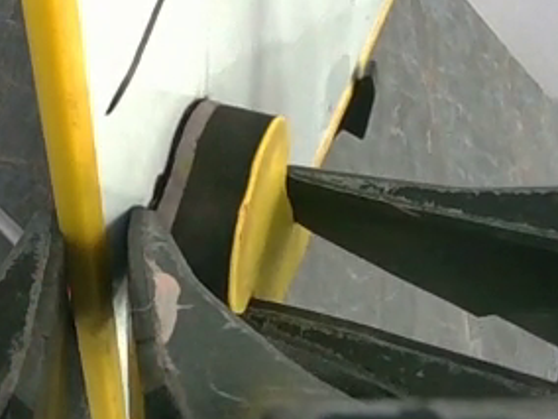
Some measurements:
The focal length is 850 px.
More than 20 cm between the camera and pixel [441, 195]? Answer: Nope.
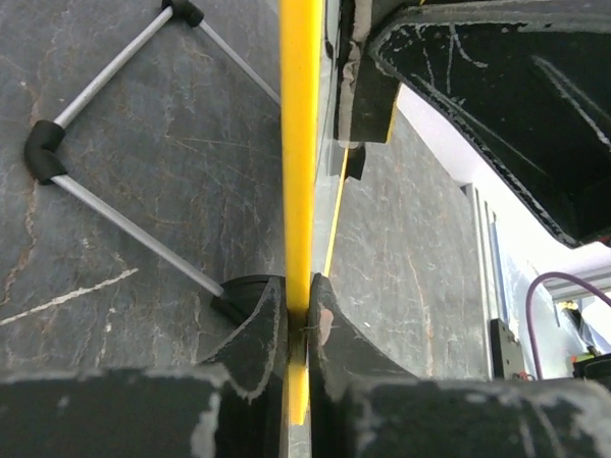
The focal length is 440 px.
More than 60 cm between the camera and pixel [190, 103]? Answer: Nope.
